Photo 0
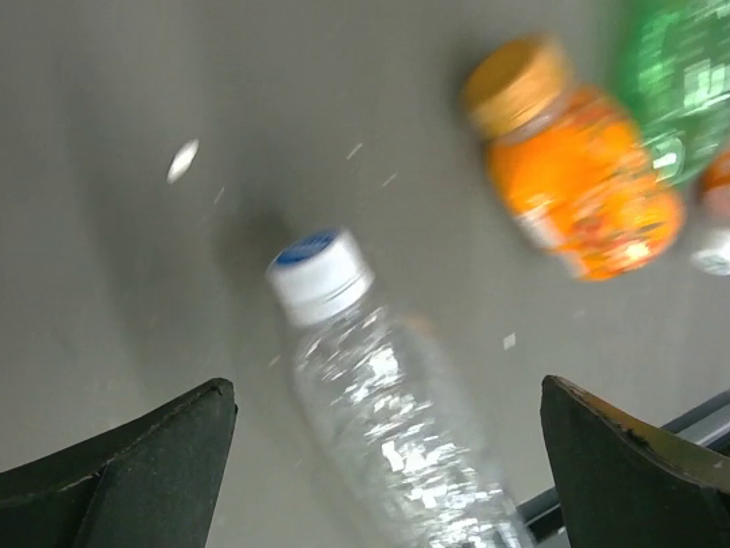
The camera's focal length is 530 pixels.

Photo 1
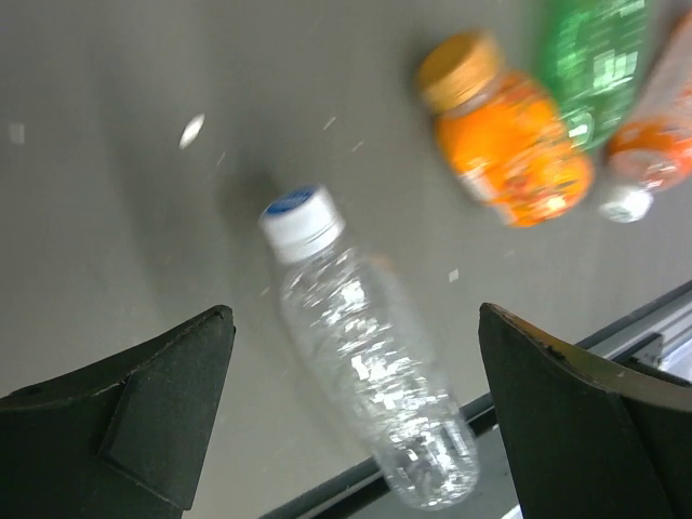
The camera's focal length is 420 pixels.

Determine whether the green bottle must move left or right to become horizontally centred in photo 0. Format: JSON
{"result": "left"}

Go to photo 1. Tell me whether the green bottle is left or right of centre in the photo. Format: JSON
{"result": "right"}

